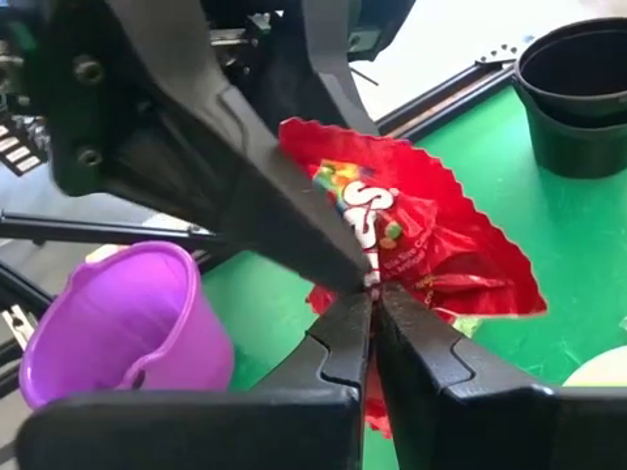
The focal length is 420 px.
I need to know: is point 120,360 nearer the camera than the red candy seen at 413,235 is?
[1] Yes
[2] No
2
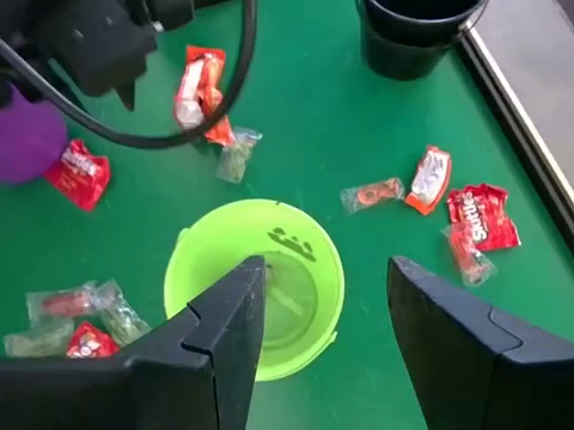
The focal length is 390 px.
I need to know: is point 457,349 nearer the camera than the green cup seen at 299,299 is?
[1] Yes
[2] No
1
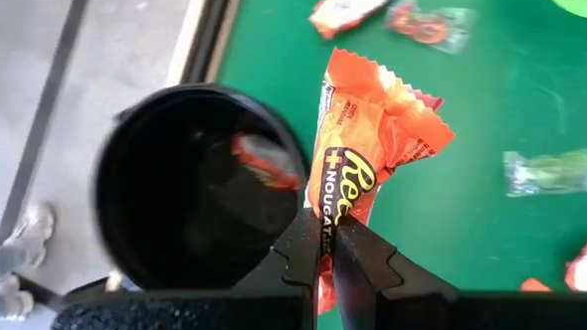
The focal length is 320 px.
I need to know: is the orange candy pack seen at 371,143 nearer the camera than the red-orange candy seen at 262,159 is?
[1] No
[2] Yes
2
